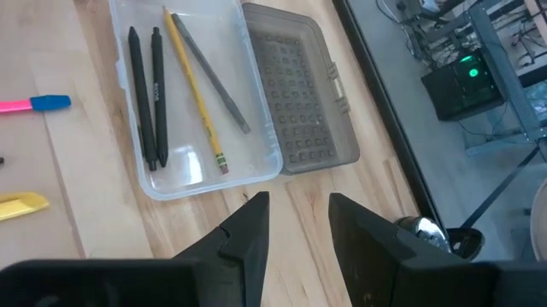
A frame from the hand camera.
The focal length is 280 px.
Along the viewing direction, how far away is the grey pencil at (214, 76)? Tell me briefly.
About 11.9 inches.
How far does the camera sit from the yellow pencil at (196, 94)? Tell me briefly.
The yellow pencil at (196, 94) sits about 11.2 inches away.
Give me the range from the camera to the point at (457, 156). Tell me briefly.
It's roughly 97.4 inches from the lens.
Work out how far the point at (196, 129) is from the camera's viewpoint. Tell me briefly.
11.0 inches, roughly.
